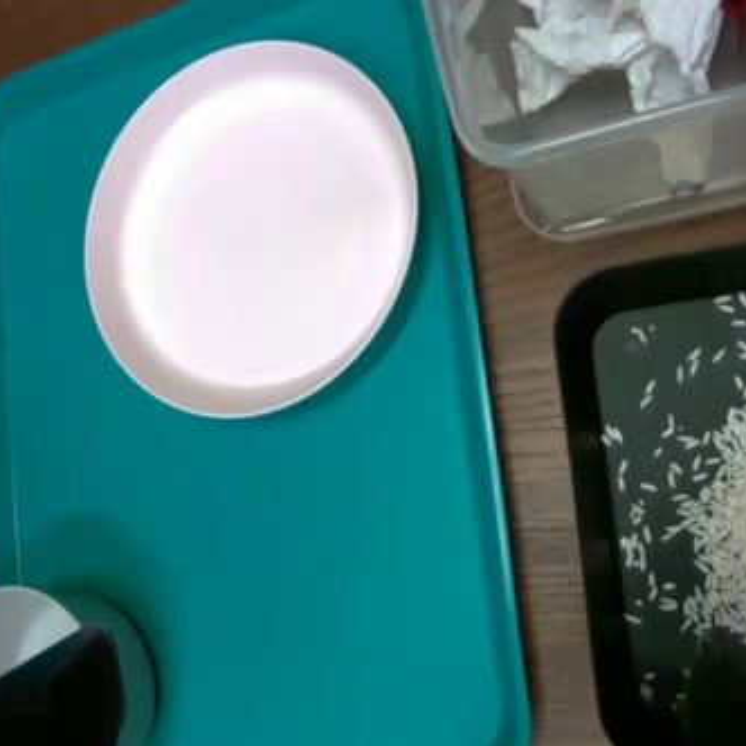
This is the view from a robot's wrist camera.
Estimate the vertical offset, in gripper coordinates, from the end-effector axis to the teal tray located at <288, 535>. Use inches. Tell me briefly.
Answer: It's 5.3 in down.
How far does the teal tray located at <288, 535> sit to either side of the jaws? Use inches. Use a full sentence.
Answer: In the left-right direction, the teal tray located at <288, 535> is displaced from the claw by 2.2 in to the left.
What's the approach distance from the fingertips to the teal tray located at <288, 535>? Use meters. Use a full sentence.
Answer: The teal tray located at <288, 535> lies ahead of the gripper tips, along the gripper axis, by 0.224 m.
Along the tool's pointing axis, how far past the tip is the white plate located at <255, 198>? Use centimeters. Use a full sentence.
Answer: The forward distance from the fingertips along the gripper's axis to the white plate located at <255, 198> is 30.8 cm.
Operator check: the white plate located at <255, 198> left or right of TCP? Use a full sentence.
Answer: The lateral correction needed for the white plate located at <255, 198> is to the left.
